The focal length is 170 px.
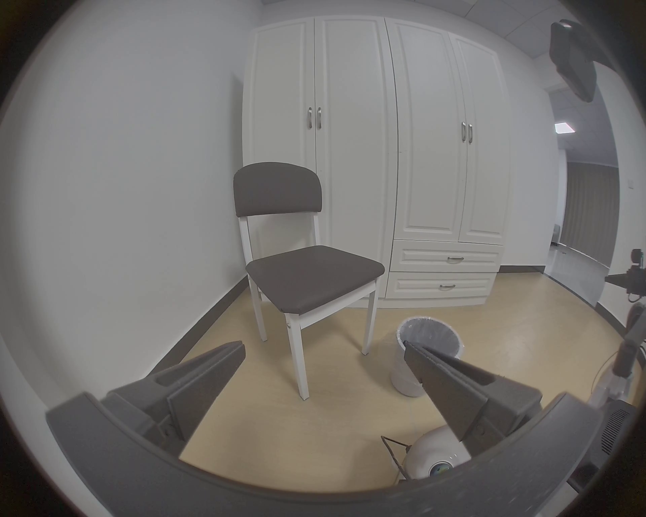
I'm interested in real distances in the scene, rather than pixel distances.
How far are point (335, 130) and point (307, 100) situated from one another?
0.217 m

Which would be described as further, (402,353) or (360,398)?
(360,398)

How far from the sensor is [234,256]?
1.145m

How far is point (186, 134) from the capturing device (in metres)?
0.603

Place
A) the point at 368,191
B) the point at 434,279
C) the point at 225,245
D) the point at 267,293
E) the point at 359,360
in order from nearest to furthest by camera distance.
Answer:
1. the point at 267,293
2. the point at 359,360
3. the point at 368,191
4. the point at 434,279
5. the point at 225,245

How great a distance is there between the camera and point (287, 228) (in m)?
0.917

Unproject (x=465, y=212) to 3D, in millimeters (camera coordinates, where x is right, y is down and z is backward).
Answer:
(788, -258, -777)

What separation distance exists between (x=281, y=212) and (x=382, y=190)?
1.635 feet

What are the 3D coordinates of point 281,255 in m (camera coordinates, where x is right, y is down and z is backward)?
(-0.159, -0.014, -0.678)

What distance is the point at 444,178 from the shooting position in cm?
73.6

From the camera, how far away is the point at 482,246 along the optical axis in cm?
81.7

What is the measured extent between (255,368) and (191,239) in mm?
688

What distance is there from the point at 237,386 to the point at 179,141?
1.108m

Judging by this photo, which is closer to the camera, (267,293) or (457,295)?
(267,293)

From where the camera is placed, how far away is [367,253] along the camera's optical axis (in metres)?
0.926

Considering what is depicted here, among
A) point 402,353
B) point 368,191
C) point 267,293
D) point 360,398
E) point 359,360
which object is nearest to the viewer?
point 267,293

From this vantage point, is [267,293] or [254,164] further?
[254,164]

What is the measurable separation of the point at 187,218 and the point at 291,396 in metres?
0.911

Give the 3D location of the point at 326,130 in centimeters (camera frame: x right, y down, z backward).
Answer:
(2.0, -62.3, -72.6)

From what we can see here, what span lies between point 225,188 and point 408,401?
1451mm

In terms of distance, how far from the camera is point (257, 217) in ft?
3.002

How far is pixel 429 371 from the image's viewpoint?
66mm

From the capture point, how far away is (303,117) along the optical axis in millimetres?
711
